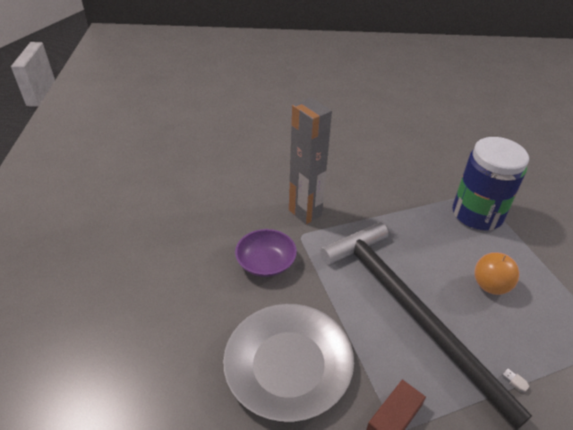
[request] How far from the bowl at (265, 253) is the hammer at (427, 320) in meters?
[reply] 0.255 m.
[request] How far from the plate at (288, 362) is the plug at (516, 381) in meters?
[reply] 0.282 m.
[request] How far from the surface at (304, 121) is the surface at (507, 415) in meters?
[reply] 0.442 m.
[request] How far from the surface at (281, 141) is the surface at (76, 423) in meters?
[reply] 0.592 m.
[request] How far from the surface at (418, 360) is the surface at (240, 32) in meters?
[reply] 1.010 m.
